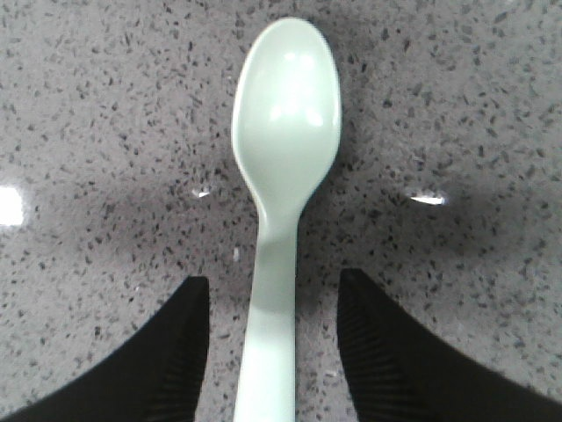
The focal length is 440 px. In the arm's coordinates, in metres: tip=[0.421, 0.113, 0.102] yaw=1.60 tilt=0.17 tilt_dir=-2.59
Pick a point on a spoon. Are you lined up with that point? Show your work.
Spoon: at (287, 105)
Spot straight below the gripper: (275, 263)
Gap right in the image ≈ 0.003 m
Gap up in the image ≈ 0.052 m
Image right, in the arm's axes = (cos(yaw), sin(yaw)) = (cos(1.60), sin(1.60)) = (-0.029, 1.000)
Image up, in the arm's axes = (-sin(yaw), cos(yaw)) = (-1.000, -0.029)
Move = gap right × image right + gap up × image up = 0.003 × (-0.029, 1.000) + 0.052 × (-1.000, -0.029) = (-0.052, 0.001) m
Goal = tip + move = (0.421, 0.113) + (-0.052, 0.001) = (0.369, 0.114) m
Distance to move = √((-0.052)² + 0.001²) = 0.052 m
Lined up (within 0.02 m)? 0.052 ≥ 0.02, so no
